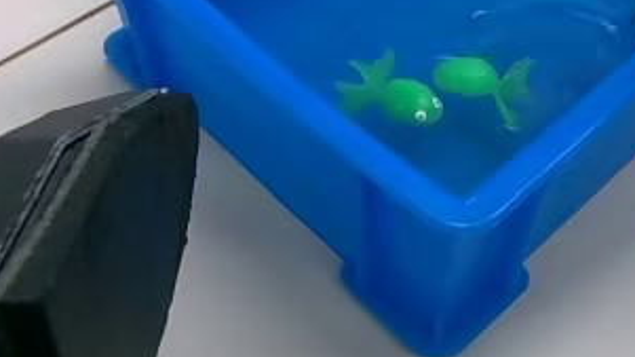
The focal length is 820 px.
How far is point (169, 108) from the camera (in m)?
0.09
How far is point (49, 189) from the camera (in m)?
0.07
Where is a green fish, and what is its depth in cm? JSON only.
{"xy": [467, 77], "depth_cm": 27.6}
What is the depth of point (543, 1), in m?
0.31
